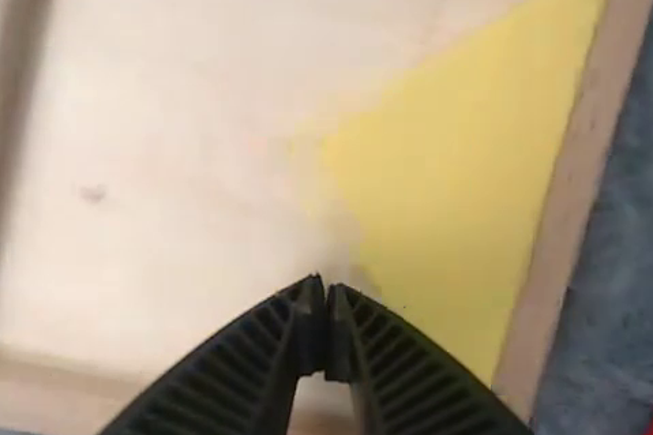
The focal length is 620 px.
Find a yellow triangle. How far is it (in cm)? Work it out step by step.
Location: (439, 172)
Edge pixels: (364, 112), (552, 167)
Apparent size = sqrt((552 - 364)**2 + (167 - 112)**2) = 196 px
Real size ~ 4.0 cm
Depth = focal length * real size / apparent size = 620 * 4.0 / 196 = 12.7 cm
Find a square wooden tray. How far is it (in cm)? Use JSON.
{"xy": [27, 15], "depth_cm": 12.0}
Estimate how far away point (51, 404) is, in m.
0.128
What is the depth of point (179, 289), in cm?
13.0
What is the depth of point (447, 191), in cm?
12.9
